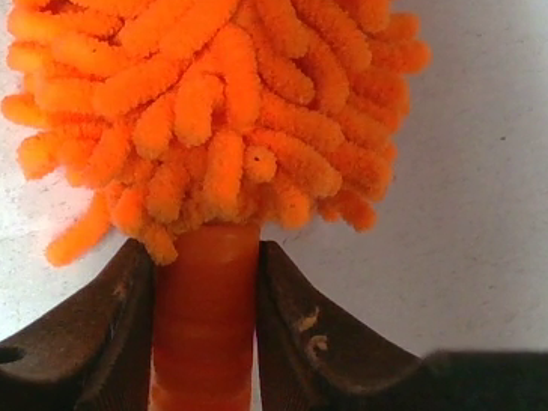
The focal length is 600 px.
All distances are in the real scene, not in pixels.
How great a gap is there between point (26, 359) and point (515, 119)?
160 millimetres

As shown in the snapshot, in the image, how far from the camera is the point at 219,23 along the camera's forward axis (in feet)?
0.387

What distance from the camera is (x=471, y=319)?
184mm

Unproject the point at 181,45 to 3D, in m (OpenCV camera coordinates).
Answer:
(-0.019, -0.032, 0.117)

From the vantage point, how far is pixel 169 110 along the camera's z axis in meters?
0.119

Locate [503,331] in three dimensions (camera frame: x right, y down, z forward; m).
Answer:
(0.068, 0.038, 0.187)

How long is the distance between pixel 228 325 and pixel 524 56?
0.124 m

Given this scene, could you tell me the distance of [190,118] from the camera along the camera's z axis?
0.381 ft

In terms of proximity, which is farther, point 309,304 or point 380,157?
point 380,157

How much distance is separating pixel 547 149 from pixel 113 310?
148 millimetres

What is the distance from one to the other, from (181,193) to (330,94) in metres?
0.038

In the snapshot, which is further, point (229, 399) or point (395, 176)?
point (395, 176)

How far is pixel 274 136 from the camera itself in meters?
0.124

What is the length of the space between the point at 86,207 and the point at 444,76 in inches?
4.25

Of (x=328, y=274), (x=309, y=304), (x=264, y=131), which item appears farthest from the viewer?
(x=328, y=274)

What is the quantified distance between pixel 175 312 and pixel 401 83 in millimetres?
72

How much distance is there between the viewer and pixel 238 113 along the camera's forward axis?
4.73 inches

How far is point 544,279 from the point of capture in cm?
19.1

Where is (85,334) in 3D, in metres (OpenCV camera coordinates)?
(-0.027, 0.018, 0.082)

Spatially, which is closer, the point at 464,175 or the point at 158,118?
the point at 158,118

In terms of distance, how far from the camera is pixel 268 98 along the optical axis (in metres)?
0.124

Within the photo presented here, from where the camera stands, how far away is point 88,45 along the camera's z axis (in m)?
0.116

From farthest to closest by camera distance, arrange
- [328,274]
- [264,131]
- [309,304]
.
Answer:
1. [328,274]
2. [264,131]
3. [309,304]
